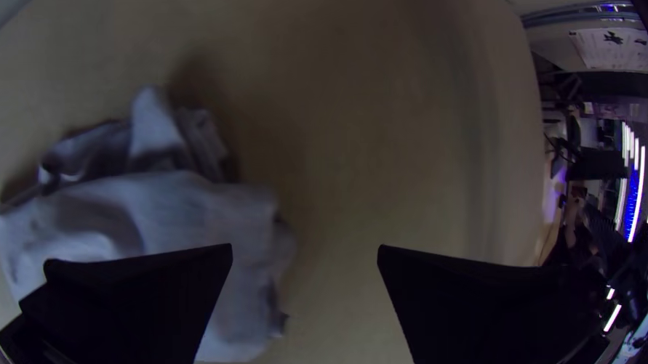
pixel (199, 254) depth:
2.9 inches.
point-to-point distance pixel (199, 254)–pixel (366, 191):
7.4 inches.
estimated depth of pixel (510, 185):
14.7 inches.
pixel (366, 191) depth:
9.6 inches.
distance camera to pixel (334, 253):
9.3 inches.
depth to pixel (450, 189):
11.6 inches.
range to pixel (395, 84):
9.6 inches.
measured distance pixel (510, 185) to pixel (334, 253):
14.5 inches.
